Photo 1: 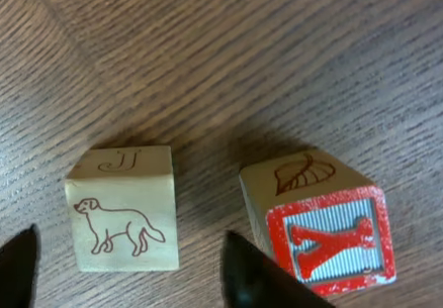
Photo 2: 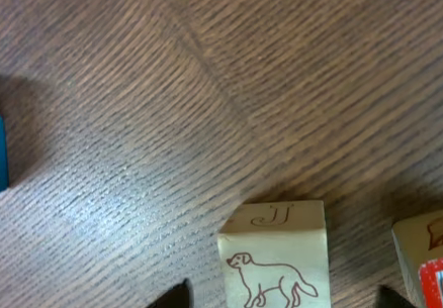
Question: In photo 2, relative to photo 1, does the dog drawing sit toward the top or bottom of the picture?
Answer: Bottom.

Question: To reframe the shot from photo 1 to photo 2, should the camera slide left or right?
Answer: Left.

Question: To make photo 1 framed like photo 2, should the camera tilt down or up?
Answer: Up.

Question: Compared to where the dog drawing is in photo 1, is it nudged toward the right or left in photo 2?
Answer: Right.

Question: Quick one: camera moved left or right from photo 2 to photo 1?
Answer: Right.

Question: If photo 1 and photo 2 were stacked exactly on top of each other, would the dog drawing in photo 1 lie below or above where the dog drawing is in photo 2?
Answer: Above.

